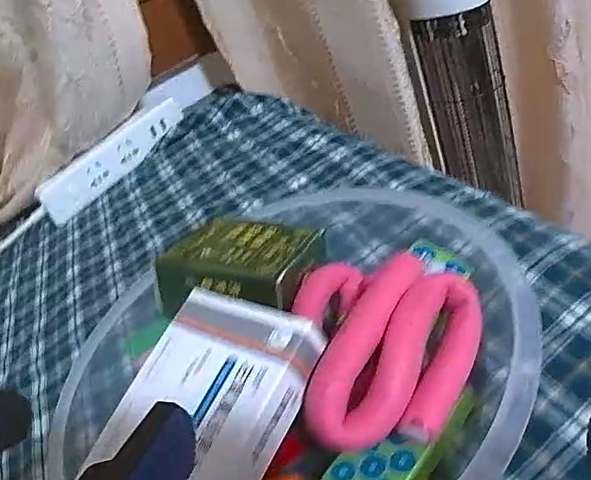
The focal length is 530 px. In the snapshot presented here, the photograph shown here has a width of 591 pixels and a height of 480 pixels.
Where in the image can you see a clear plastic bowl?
(512, 307)

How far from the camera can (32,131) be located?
1.913 feet

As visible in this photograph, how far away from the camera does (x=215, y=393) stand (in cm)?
17.7

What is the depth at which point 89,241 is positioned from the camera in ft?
1.534

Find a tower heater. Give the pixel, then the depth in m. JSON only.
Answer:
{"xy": [459, 64], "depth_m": 0.613}

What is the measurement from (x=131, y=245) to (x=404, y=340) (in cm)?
30.1

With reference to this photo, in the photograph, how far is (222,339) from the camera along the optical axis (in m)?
0.192

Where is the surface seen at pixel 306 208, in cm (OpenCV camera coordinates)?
(0.6, -1.8, 30.1)

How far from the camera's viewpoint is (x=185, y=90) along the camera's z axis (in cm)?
66.3

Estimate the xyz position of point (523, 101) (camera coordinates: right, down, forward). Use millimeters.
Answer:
(385, -243, 837)

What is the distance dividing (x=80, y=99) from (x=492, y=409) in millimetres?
467

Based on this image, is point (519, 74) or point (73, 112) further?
point (519, 74)

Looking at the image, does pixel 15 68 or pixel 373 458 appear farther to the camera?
pixel 15 68

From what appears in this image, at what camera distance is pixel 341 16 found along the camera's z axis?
0.557m

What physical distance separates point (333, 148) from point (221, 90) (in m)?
0.323

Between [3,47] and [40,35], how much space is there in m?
0.133

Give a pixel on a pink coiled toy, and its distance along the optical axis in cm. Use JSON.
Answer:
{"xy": [399, 348], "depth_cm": 17.6}

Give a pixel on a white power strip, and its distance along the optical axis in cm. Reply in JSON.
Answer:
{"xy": [115, 159], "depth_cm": 55.4}

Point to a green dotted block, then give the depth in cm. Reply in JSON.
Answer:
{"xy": [383, 471], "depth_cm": 17.0}

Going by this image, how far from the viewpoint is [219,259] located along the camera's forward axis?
0.813 feet

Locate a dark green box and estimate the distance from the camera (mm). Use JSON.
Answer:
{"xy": [235, 254], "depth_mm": 252}

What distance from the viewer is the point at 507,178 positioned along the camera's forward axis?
722mm

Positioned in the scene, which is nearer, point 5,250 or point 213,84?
point 5,250
